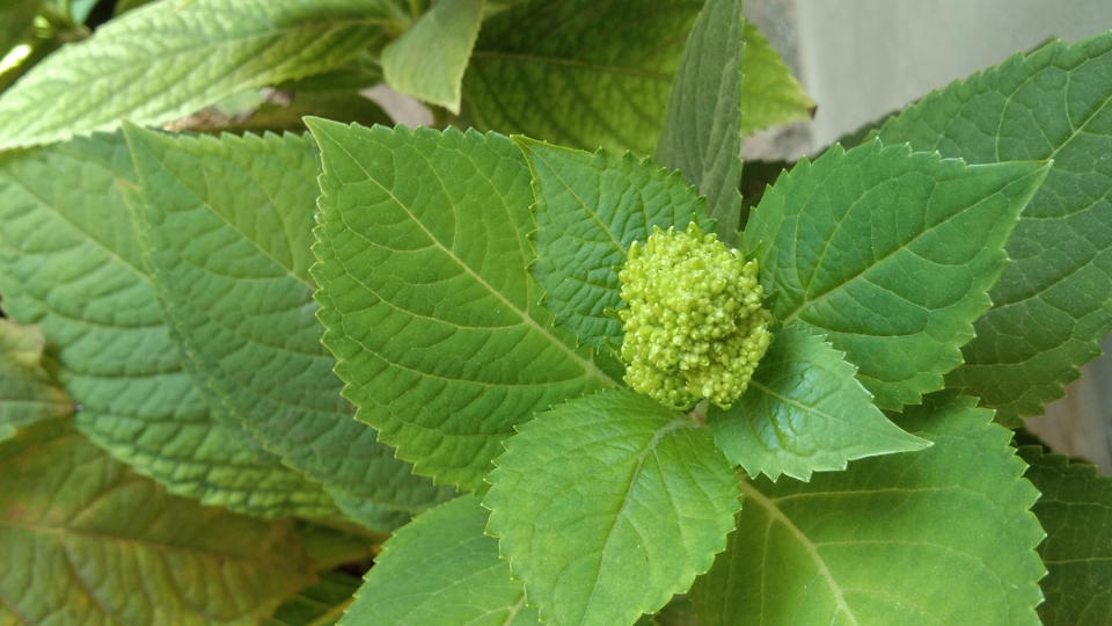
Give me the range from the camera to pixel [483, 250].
29cm
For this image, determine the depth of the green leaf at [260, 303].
34cm
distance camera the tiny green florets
26cm
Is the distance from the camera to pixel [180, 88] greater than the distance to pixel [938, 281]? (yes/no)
Yes
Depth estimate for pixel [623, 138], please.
41cm
